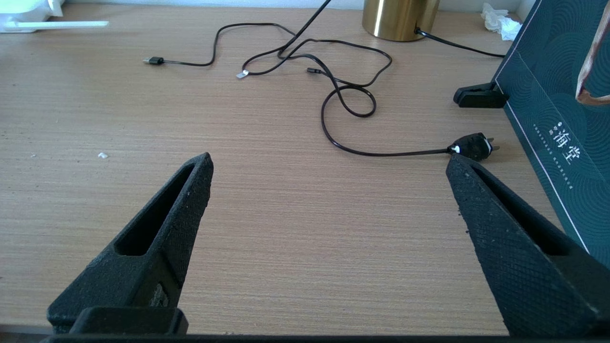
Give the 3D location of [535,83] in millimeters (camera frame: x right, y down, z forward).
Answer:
(258, -101, 347)

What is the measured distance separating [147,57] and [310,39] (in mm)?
255

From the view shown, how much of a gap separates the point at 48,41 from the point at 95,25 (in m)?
0.089

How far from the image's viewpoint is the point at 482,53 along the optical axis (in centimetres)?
46.8

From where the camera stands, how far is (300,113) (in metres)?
0.394

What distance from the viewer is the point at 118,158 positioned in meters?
0.351

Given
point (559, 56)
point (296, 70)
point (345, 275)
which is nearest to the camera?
point (345, 275)

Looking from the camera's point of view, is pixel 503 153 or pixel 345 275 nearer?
pixel 345 275

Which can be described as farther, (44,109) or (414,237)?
(44,109)

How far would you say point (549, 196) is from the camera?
319 millimetres

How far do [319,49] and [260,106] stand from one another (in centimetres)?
15.6

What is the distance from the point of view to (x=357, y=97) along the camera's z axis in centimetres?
41.1

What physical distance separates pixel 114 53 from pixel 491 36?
60.6cm

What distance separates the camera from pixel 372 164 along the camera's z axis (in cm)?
34.5

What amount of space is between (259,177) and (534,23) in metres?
0.357

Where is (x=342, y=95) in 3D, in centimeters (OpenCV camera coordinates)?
(4.7, -10.2, 41.5)

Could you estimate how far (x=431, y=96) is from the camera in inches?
16.32

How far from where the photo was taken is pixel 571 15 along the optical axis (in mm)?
298

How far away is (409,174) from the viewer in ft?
1.106

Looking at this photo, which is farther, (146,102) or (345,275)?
(146,102)

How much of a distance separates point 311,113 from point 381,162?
111 millimetres

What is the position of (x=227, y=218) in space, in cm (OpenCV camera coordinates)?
(-7.8, 4.5, 30.2)

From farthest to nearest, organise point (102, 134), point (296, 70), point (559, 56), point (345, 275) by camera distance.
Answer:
point (296, 70) → point (102, 134) → point (559, 56) → point (345, 275)
